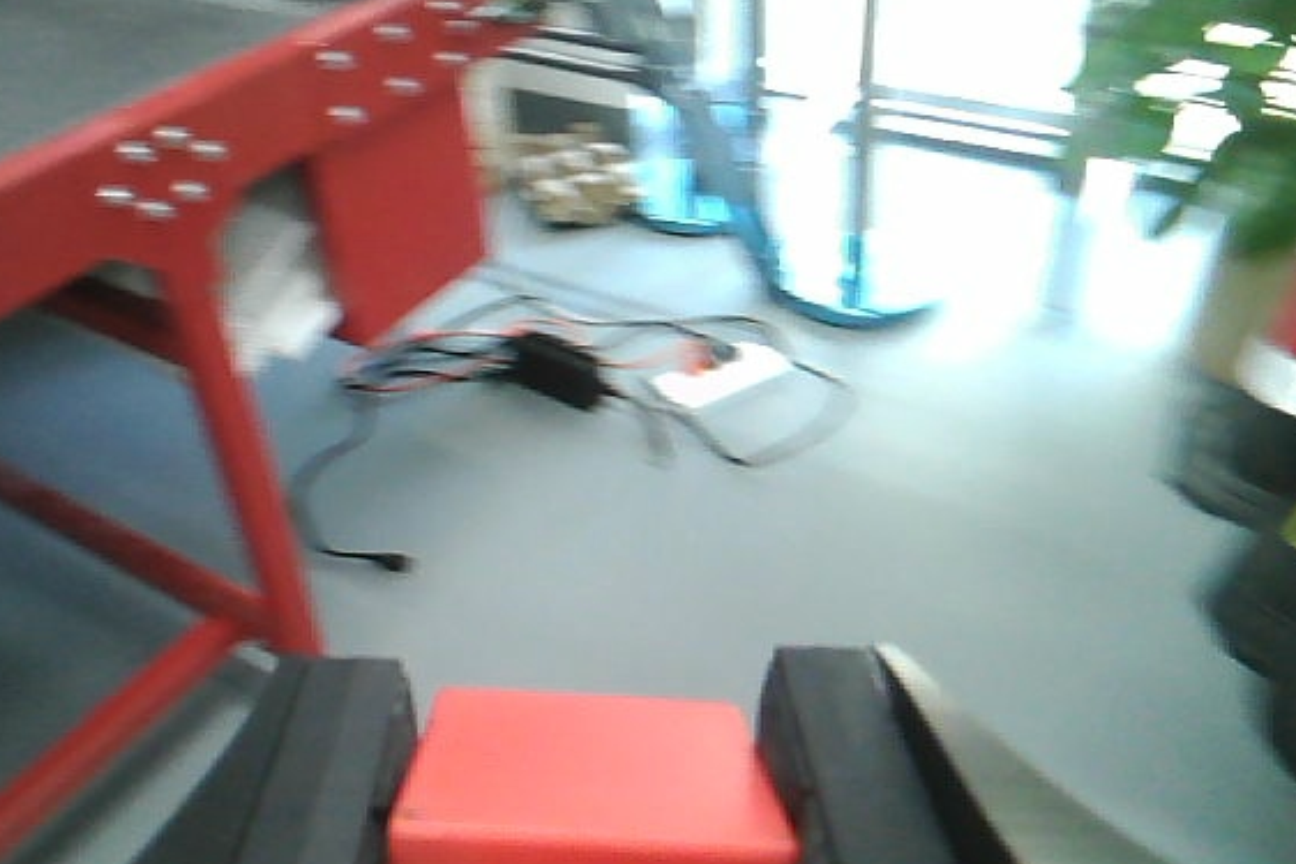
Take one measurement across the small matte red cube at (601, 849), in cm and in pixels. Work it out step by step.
Real size ≈ 3.2 cm
Opposite edges: (388, 849), (796, 849)
Size in the image = 796 - 388 = 408 px
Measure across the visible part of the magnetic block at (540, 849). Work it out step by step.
Real size ≈ 3.2 cm
Opposite edges: (388, 849), (796, 849)
Size in the image = 796 - 388 = 408 px
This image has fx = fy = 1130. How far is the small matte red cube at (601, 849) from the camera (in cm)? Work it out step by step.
Depth = focal length × real size / size in the image = 1130 × 3.2 / 408 = 8.9 cm
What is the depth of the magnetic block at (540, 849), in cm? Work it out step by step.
Depth = focal length × real size / size in the image = 1130 × 3.2 / 408 = 8.9 cm
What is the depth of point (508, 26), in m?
1.240
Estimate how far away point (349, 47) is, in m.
1.060
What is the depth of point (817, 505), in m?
1.613
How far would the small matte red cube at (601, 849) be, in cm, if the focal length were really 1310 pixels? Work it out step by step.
Depth = focal length × real size / size in the image = 1310 × 3.2 / 408 = 10.3 cm
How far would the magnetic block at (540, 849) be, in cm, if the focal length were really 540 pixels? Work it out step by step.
Depth = focal length × real size / size in the image = 540 × 3.2 / 408 = 4.2 cm
